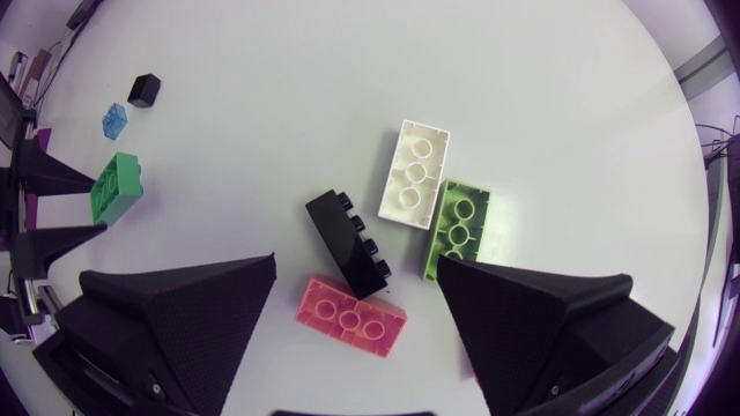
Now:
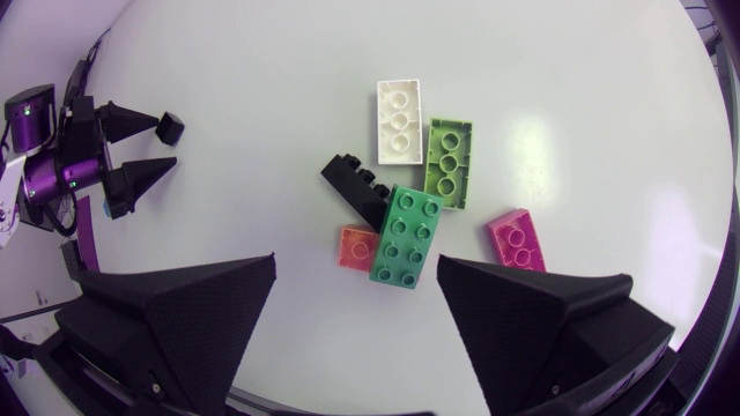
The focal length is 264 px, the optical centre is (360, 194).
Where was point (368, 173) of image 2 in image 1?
[360, 222]
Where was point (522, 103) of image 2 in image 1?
[540, 186]
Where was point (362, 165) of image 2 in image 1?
[354, 211]
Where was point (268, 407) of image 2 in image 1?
out of view
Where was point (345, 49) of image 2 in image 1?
[370, 73]
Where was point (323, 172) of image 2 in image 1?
[308, 206]
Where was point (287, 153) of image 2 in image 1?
[269, 170]
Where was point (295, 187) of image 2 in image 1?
[268, 213]
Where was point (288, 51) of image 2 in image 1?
[306, 55]
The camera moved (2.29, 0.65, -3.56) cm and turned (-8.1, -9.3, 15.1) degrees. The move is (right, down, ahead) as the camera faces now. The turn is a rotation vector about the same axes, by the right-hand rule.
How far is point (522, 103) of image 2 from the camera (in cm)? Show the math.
In image 1: (540, 186)
Lens distortion: too large to triangulate
Depth by eye ≈ 17.4 cm
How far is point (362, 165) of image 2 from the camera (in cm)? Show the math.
In image 1: (354, 211)
Lens distortion: small
Corrected for the turn = (354, 211) rotated by (8.1, 9.3, -15.1) degrees = (396, 169)
Disparity in x = 396 - 362 = 34 px
Pixels from centre = 396 - 360 = 36 px
Depth = (focal length × move right - pixels from centre × move ahead) / disparity = (264 × 2.29 - 36 × (-3.56)) / 34 = (604.56 - (-128.16)) / 34 = 732.72 / 34 = 21.6 cm
